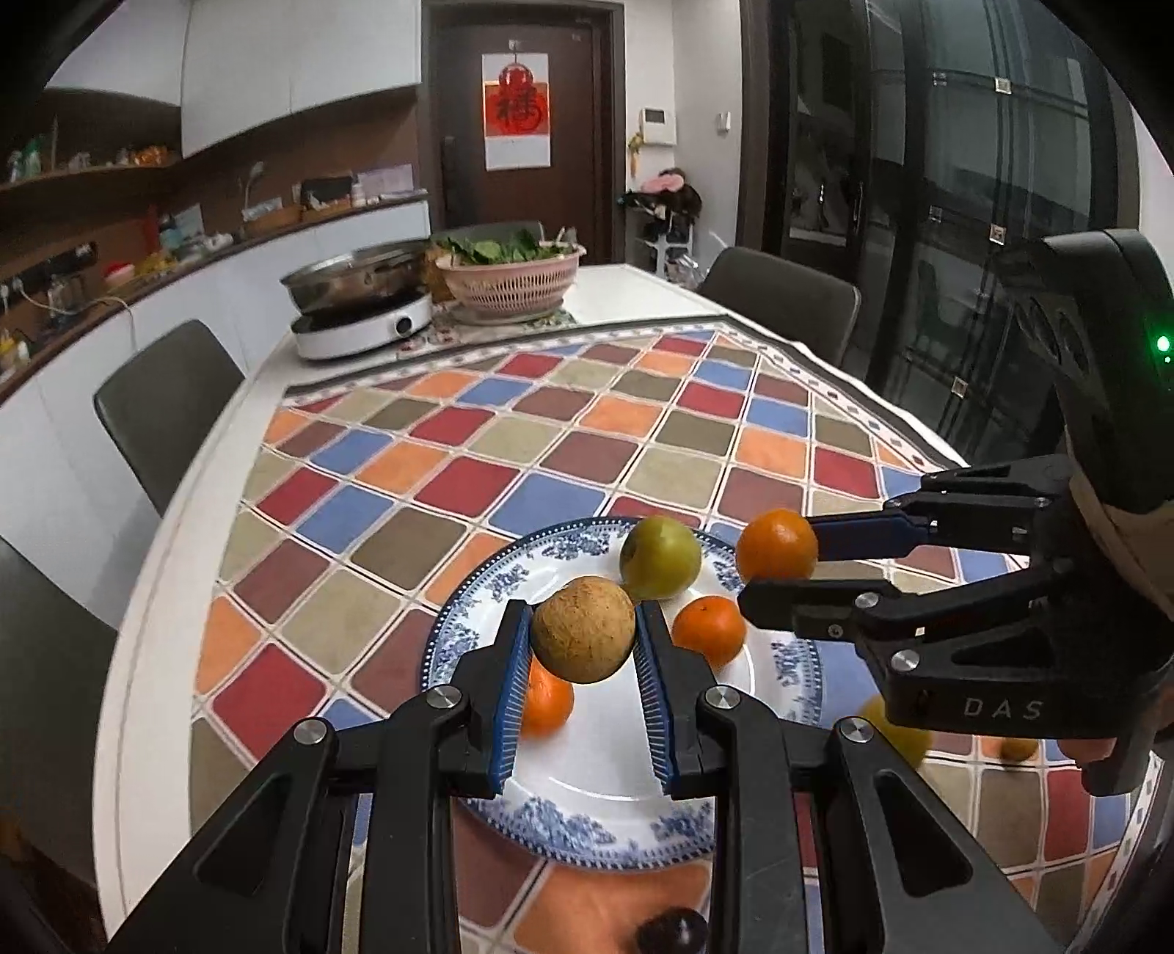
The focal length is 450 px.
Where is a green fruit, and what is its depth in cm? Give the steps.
Location: (659, 556)
Opposite edges: (658, 515), (663, 601)
Span in pixels = √((663 - 658)² + (601 - 515)²) = 86 px
Actual span ≈ 4.9 cm
Depth = focal length · actual span / span in pixels = 450 · 4.9 / 86 = 25.6 cm
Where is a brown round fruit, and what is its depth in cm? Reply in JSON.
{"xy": [584, 639], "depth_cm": 10.3}
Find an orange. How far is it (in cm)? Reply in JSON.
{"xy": [776, 545], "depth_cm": 14.2}
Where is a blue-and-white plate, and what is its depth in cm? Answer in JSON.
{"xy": [588, 778], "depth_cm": 18.4}
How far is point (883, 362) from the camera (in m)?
1.24
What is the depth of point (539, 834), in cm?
15.6
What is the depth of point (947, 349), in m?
0.99
